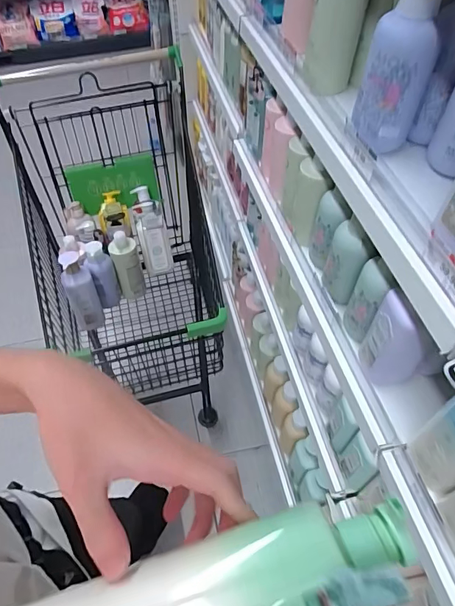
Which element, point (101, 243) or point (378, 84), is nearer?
point (378, 84)

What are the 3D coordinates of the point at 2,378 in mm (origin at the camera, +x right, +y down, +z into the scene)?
(-152, 51, 272)

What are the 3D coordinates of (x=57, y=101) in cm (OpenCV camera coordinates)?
(-44.5, -52.5, 103.8)

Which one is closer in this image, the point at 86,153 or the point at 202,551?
the point at 202,551

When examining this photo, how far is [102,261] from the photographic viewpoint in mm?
1180

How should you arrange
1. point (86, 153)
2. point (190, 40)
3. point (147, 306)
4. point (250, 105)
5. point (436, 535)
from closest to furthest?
point (436, 535), point (250, 105), point (86, 153), point (147, 306), point (190, 40)

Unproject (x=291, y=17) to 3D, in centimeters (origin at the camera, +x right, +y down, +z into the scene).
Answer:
(12.0, -54.1, 77.9)

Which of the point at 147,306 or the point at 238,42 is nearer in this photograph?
the point at 238,42

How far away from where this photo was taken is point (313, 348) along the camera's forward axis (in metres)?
0.971

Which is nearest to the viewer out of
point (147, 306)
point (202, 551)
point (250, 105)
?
point (202, 551)

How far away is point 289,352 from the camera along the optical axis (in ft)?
3.772

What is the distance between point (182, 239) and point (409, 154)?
84.0 cm

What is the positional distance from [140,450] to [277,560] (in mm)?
96

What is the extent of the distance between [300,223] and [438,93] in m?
0.372

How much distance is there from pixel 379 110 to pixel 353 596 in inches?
20.76

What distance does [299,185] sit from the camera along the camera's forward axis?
2.737 ft

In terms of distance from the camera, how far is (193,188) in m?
1.346

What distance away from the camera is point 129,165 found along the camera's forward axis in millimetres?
1183

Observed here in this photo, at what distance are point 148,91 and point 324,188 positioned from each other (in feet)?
2.048

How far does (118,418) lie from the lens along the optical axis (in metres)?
0.263

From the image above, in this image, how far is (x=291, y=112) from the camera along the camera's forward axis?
2.657 feet

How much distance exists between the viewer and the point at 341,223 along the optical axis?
71.8 centimetres

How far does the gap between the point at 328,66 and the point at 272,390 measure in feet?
2.795
